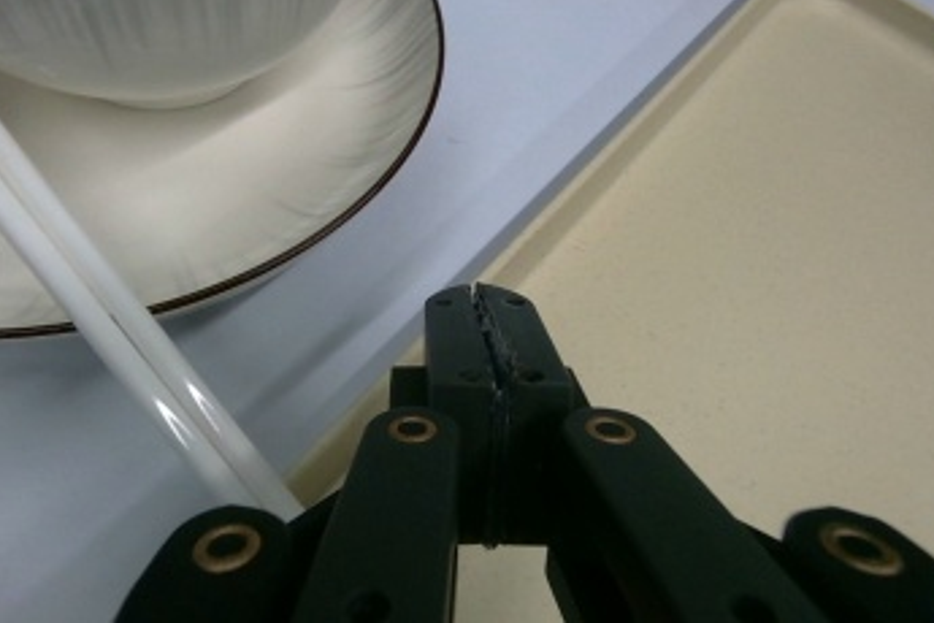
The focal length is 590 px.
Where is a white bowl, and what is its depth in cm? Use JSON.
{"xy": [142, 39], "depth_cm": 10.8}
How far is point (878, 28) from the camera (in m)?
0.243
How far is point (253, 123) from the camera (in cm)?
16.3
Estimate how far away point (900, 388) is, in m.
0.163
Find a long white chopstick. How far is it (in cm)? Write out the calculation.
Pixel: (120, 320)
Endpoints: (37, 272), (85, 233)
Size in pixels = √((85 − 37)² + (272 − 233)²) = 62 px
Physical size ≈ 1.4 cm
Distance from the camera = focal length × physical size / size in pixels = 590 × 1.4 / 62 = 13.3 cm
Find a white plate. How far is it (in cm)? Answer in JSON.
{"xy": [209, 188], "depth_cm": 15.2}
